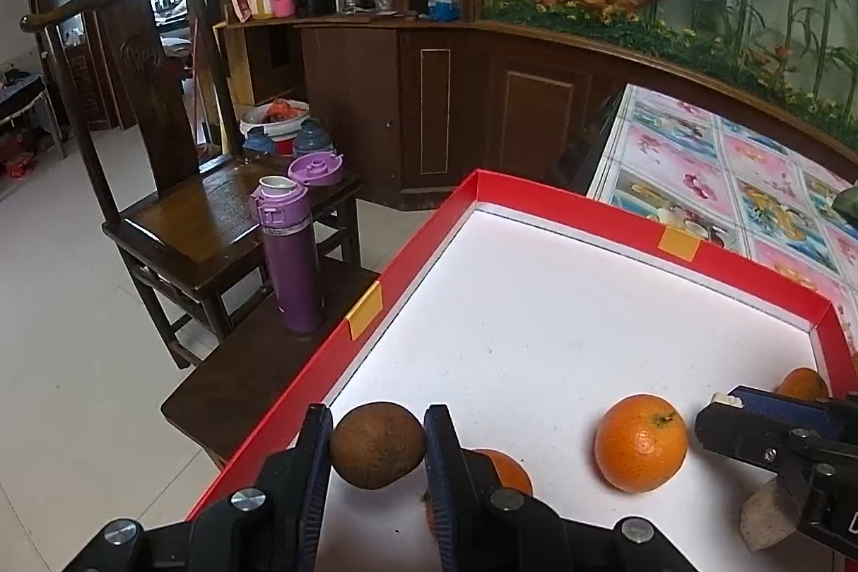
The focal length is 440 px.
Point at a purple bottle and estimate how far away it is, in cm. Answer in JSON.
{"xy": [282, 209], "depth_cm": 45.7}
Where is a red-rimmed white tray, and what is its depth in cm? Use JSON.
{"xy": [533, 305], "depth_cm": 20.8}
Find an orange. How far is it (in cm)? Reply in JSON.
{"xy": [643, 436], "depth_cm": 12.0}
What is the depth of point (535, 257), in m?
0.237
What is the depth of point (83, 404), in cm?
104.9
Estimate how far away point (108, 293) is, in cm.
140.6
